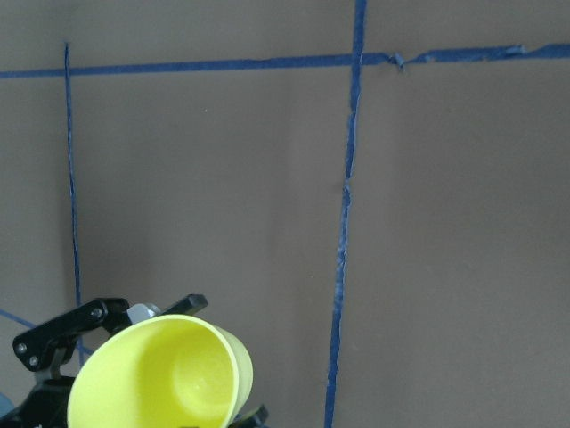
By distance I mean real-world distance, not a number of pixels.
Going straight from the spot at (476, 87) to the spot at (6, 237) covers 71.7 centimetres.
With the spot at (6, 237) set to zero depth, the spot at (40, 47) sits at -11.5 centimetres.
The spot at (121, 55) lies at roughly 48.8 centimetres from the camera.
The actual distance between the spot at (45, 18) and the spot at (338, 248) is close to 49.7 centimetres.
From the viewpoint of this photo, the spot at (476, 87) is 31.4 centimetres away.
